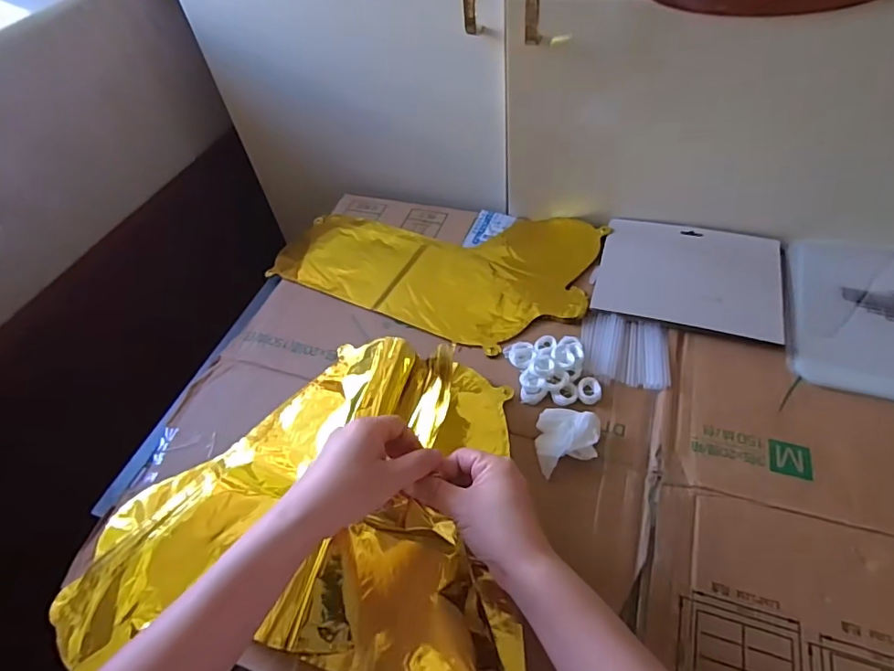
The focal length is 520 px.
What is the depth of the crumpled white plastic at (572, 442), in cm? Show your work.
Endpoints: (547, 408), (547, 479)
True size ≈ 6.5 cm
Apparent size = 479 − 408 = 71 px
Distance from the camera = focal length × true size ÷ apparent size = 520 × 6.5 ÷ 71 = 47.6 cm
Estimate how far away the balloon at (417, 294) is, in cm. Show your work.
Endpoints: (267, 273), (579, 277)
True size ≈ 39.7 cm
Apparent size = √((579 − 267)² + (277 − 273)²) = 312 px
Distance from the camera = focal length × true size ÷ apparent size = 520 × 39.7 ÷ 312 = 66.2 cm
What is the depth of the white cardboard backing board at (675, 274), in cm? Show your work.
Endpoints: (600, 261), (783, 295)
True size ≈ 21.4 cm
Apparent size = √((783 − 600)² + (295 − 261)²) = 186 px
Distance from the camera = focal length × true size ÷ apparent size = 520 × 21.4 ÷ 186 = 59.8 cm
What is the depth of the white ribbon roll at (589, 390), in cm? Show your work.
Endpoints: (589, 376), (589, 405)
True size ≈ 2.9 cm
Apparent size = 405 − 376 = 29 px
Distance from the camera = focal length × true size ÷ apparent size = 520 × 2.9 ÷ 29 = 52.0 cm
